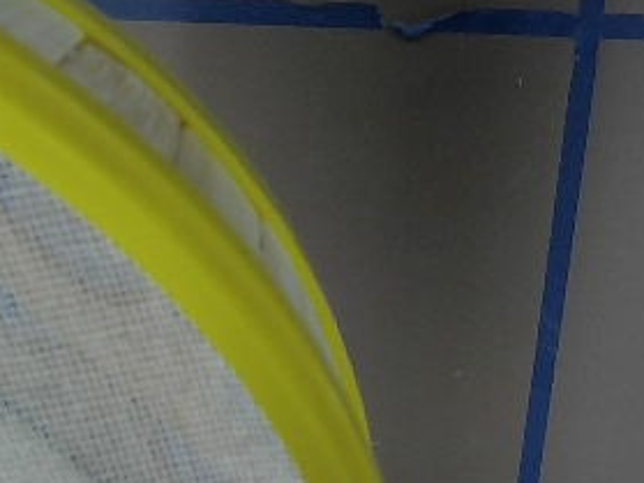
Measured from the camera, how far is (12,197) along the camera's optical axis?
0.460ft

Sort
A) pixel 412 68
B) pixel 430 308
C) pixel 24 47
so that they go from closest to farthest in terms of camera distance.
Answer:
pixel 24 47, pixel 412 68, pixel 430 308

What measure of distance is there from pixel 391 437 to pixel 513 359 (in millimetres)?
66

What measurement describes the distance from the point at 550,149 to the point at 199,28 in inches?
6.01

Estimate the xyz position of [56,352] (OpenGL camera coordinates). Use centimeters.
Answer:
(-3.7, -1.6, -15.0)

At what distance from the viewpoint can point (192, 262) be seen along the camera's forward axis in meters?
0.104

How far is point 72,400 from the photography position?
15.3 cm

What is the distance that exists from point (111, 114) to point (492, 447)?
1.346 ft

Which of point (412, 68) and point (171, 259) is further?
point (412, 68)

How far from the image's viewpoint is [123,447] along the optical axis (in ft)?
0.506

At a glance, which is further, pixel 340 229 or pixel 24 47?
pixel 340 229

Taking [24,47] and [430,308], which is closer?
[24,47]

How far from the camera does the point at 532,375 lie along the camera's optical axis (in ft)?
1.570

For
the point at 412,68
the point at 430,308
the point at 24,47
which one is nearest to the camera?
the point at 24,47

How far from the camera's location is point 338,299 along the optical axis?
0.465 m

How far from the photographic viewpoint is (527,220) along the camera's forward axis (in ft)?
1.502

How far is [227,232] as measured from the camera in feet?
0.355

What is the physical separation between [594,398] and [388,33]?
189mm

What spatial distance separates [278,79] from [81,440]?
298 millimetres

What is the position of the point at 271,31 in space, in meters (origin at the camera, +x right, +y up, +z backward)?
(-0.020, 0.084, -0.432)

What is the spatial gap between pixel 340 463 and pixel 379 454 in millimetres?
381

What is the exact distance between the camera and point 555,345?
0.475m

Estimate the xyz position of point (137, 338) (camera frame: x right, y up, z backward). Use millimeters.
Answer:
(-25, -13, -145)
